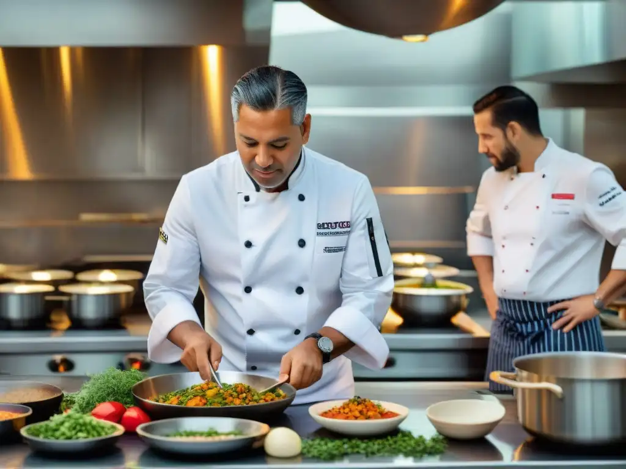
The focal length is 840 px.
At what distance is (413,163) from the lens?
4.50m

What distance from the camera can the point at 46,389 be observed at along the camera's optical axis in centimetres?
210

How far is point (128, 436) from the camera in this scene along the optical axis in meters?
1.92

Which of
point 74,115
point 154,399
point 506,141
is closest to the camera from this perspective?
point 154,399

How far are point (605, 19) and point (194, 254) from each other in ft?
8.09

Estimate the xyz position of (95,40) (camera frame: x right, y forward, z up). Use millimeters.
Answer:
(-931, 3596, 832)

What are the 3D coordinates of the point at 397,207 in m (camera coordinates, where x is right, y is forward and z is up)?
(0.45, 4.48, 0.15)

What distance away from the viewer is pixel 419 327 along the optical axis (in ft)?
12.9

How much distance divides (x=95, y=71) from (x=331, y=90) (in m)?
1.22

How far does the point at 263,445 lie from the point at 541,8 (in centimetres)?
334

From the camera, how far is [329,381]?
2.50 metres

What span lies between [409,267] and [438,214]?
330mm

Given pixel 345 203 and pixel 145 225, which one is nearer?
pixel 345 203

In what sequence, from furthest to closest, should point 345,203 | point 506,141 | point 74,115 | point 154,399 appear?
point 74,115, point 506,141, point 345,203, point 154,399

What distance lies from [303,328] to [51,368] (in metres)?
1.60

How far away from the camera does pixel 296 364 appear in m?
2.08

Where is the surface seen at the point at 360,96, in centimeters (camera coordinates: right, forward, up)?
(26, 446, 73)

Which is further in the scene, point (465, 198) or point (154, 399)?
point (465, 198)

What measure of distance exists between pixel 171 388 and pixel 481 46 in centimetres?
302

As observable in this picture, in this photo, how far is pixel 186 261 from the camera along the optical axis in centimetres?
244

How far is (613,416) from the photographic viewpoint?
1774 millimetres

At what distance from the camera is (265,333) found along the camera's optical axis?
2441 millimetres
